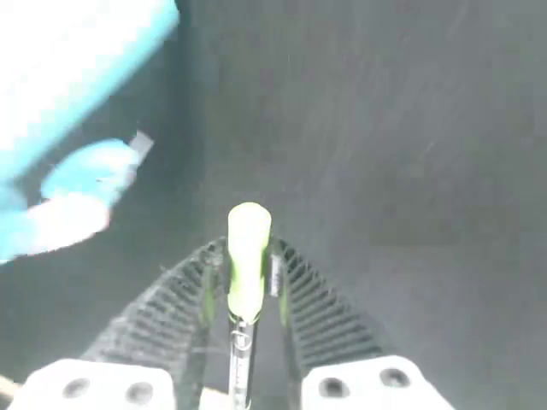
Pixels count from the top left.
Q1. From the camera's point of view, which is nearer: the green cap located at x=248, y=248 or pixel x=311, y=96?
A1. green cap located at x=248, y=248

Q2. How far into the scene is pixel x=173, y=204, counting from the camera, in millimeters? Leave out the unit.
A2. 229

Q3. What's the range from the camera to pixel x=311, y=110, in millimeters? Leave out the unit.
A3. 221

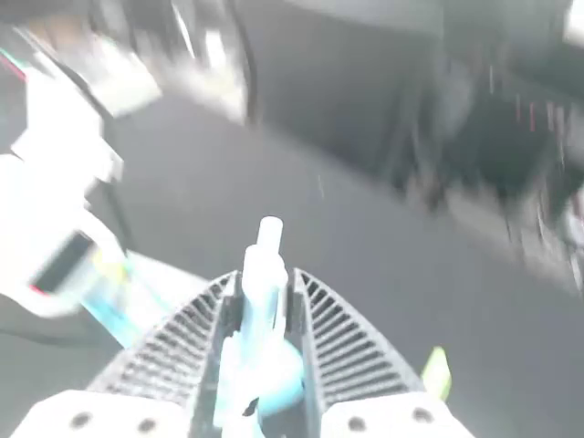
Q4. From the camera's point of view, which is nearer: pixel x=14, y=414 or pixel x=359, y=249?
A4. pixel x=14, y=414

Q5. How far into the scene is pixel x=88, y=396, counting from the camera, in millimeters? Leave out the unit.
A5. 76

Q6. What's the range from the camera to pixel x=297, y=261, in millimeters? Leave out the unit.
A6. 467

